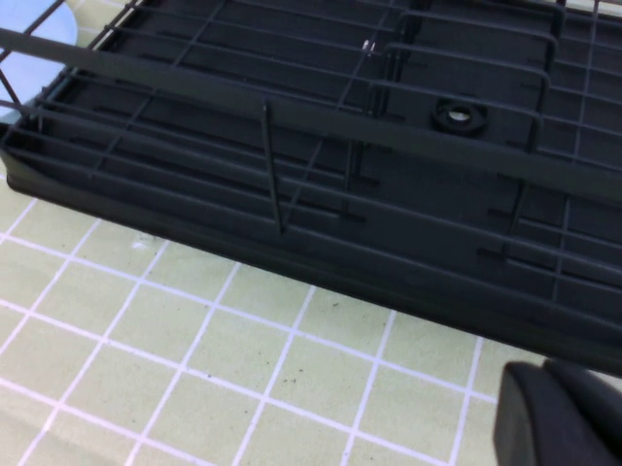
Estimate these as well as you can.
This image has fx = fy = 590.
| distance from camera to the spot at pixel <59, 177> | 36.6 centimetres. |
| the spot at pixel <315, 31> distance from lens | 44.6 centimetres. |
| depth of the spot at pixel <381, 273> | 32.4 centimetres. |
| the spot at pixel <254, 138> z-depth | 38.5 centimetres. |
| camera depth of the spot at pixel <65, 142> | 38.5 centimetres. |
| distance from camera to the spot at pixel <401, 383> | 30.2 centimetres. |
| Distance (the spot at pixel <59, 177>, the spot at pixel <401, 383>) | 23.9 centimetres. |
